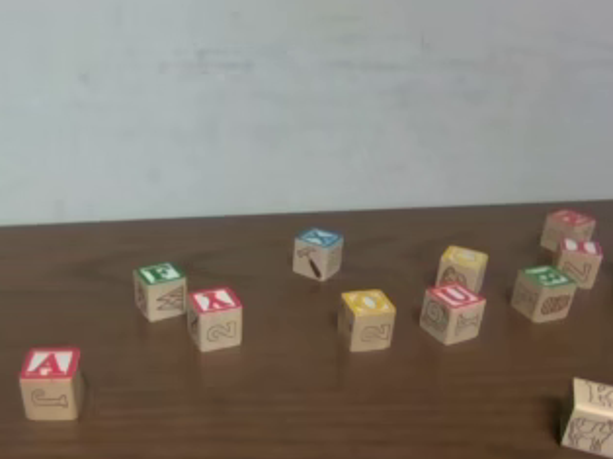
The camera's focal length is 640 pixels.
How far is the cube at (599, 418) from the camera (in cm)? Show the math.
True size ≈ 3.7 cm
Edges: (592, 451), (608, 385)
Size in the image = √((608 - 592)² + (451 - 385)²) = 68 px
Depth = focal length · true size / size in the image = 640 · 3.7 / 68 = 34.8 cm
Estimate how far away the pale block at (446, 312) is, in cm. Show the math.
True size ≈ 4.0 cm
Edges: (421, 306), (480, 321)
Size in the image = √((480 - 421)² + (321 - 306)²) = 61 px
Depth = focal length · true size / size in the image = 640 · 4.0 / 61 = 42.0 cm
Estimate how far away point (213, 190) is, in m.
0.62
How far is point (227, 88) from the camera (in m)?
0.57
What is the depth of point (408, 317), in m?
0.47
